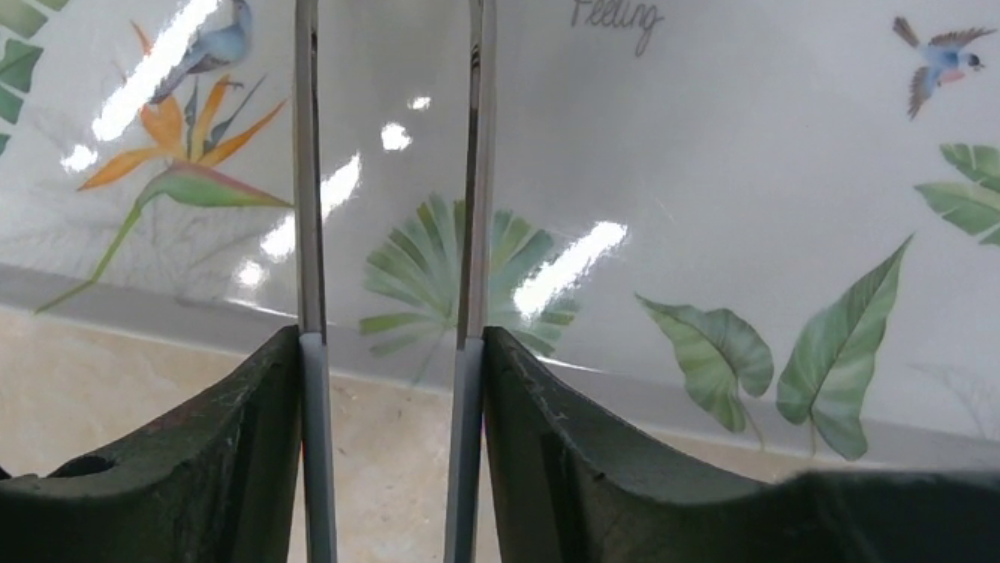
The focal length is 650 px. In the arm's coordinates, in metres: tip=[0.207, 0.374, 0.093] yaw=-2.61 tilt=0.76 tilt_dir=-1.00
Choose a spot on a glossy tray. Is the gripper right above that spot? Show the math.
Glossy tray: pixel (771, 217)
Where the gripper would land: (406, 290)
Gap right in the image ~ 0.119 m
Gap up in the image ~ 0.025 m
Image right, in the arm's axes = (cos(yaw), sin(yaw)) = (cos(-2.61), sin(-2.61)) = (-0.862, -0.507)
Image up, in the arm's axes = (-sin(yaw), cos(yaw)) = (0.507, -0.862)
Move = gap right * image right + gap up * image up = 0.119 * (-0.862, -0.507) + 0.025 * (0.507, -0.862) = (-0.090, -0.082) m
Goal = tip + move = (0.207, 0.374) + (-0.090, -0.082) = (0.117, 0.292) m
Distance to move = sqrt((-0.090)**2 + (-0.082)**2) = 0.122 m
Lined up (within 0.02 m)? 0.122 >= 0.02, so no
